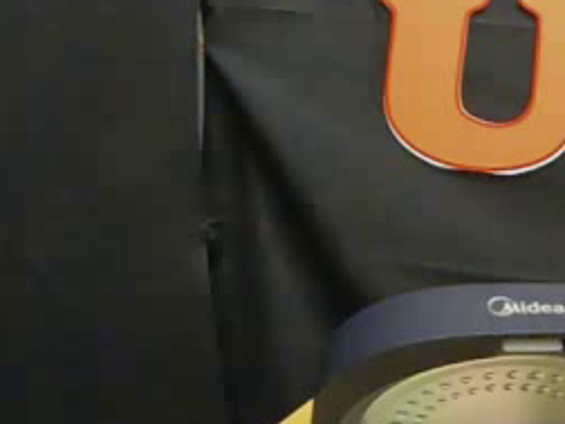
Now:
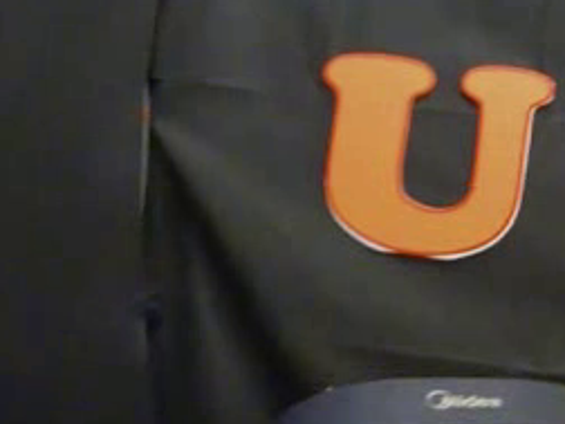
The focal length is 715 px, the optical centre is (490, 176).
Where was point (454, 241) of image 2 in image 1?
[515, 155]
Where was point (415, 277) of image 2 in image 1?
[477, 193]
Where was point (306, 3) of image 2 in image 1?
out of view
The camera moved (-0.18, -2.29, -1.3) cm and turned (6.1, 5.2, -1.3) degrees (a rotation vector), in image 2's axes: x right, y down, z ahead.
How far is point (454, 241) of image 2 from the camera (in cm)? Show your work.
In image 1: (515, 155)
Lens distortion: too large to triangulate
Depth by eye ≈ 91.0 cm
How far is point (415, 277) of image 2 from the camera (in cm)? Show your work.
In image 1: (477, 193)
Lens distortion: too large to triangulate
Depth by eye ≈ 91.9 cm
